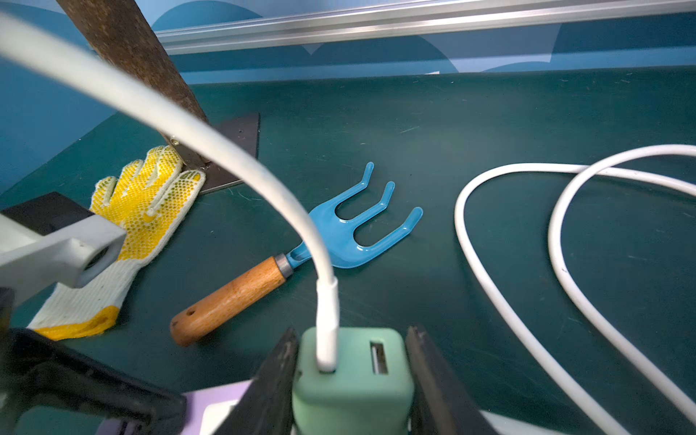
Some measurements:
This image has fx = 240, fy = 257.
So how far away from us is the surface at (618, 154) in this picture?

The depth is 20.9 cm.

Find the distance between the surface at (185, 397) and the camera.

Around 13.0 cm.

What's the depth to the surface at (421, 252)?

About 20.0 cm from the camera.

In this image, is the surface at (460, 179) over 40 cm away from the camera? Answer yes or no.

no

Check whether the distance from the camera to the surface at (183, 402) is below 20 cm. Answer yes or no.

yes

